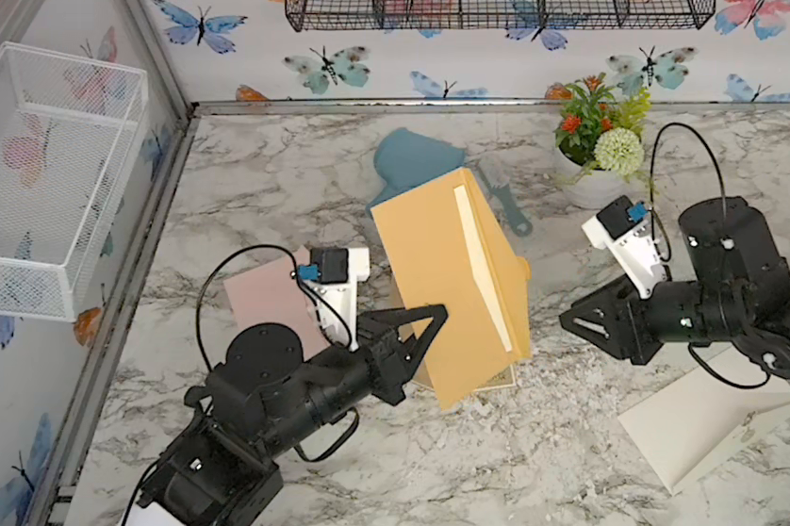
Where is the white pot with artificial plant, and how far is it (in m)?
(600, 152), 0.966 m
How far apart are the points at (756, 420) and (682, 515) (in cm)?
14.1
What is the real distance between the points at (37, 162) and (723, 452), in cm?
92.7
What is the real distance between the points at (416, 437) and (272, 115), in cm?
63.4
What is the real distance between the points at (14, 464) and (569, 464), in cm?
66.8
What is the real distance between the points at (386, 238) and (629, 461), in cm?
43.9
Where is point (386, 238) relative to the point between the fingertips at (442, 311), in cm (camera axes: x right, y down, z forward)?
-5.0, -7.7, -4.1
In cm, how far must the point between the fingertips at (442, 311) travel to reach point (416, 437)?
26.0
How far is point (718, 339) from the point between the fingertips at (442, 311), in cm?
26.1
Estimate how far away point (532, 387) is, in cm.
92.5
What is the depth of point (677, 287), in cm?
65.2
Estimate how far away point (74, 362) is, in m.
0.982
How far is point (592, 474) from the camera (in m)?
0.853
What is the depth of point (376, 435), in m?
0.881
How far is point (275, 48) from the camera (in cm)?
118.8
